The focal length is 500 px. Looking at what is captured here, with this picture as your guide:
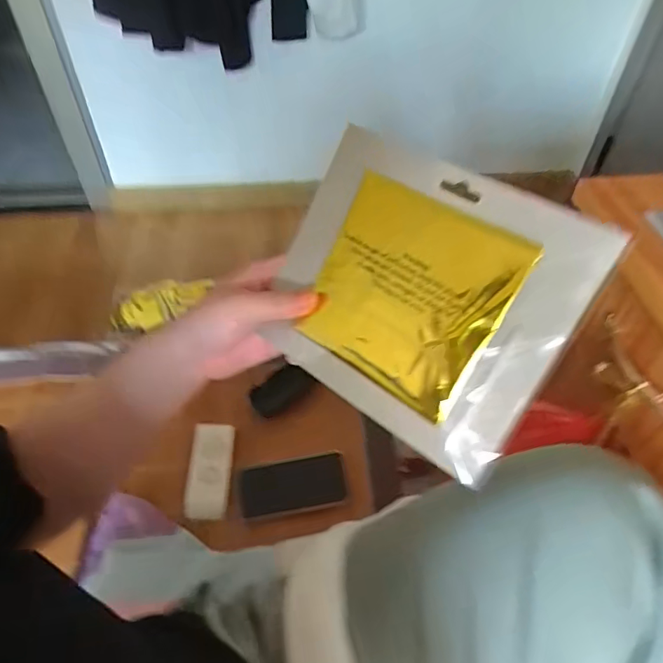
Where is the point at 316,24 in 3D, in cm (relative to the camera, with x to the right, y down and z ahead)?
(-4.0, -82.3, 134.4)

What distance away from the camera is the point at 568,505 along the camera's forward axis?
0.33m

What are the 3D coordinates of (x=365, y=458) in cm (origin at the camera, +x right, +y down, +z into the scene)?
(4.7, 17.8, 70.1)

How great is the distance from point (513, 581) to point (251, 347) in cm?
24.6

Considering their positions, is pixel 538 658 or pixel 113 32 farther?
pixel 113 32

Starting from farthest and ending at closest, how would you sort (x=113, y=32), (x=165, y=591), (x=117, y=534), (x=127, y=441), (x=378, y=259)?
1. (x=113, y=32)
2. (x=117, y=534)
3. (x=165, y=591)
4. (x=127, y=441)
5. (x=378, y=259)

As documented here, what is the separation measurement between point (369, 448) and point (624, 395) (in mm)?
324

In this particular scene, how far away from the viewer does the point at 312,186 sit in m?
1.70

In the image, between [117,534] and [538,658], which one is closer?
[538,658]

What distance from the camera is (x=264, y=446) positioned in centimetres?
69.9

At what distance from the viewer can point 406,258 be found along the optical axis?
0.32 meters

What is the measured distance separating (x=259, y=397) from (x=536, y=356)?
50.9cm

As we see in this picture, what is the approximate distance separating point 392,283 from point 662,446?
1.166 feet

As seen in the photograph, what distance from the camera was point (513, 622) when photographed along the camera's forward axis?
0.33 meters

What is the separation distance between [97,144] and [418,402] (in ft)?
5.94

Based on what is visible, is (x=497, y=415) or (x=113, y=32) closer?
(x=497, y=415)

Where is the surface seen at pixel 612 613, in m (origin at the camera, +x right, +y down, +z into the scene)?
(0.174, 0.174, 0.310)

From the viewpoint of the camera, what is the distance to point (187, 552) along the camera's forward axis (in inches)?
22.78

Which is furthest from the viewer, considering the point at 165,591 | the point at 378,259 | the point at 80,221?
the point at 80,221

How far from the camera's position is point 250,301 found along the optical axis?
0.36 metres

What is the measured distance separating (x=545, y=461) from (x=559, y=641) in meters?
0.11

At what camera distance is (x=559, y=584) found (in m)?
0.32

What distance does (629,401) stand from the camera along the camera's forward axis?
0.51 meters
